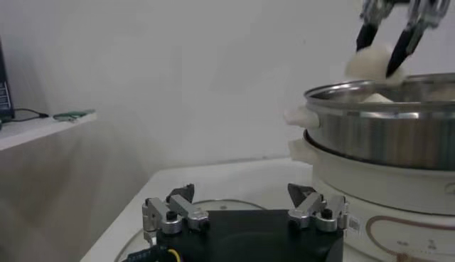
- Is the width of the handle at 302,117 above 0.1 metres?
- No.
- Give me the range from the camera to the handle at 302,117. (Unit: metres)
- 0.347 metres.
